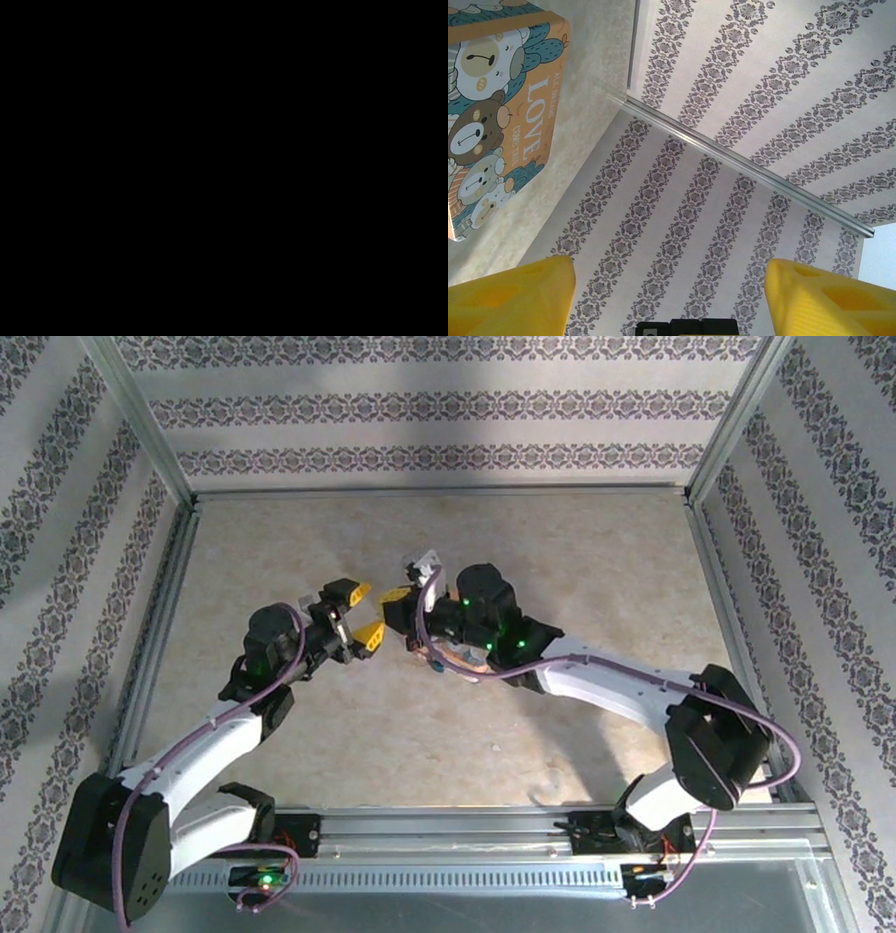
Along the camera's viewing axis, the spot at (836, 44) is 484 mm out.
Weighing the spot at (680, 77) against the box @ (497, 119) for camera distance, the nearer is the box @ (497, 119).
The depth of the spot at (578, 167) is 735 mm.
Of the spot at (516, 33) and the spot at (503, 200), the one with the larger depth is the spot at (503, 200).
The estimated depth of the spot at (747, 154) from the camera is 900 mm.
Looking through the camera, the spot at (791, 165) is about 842 mm away.
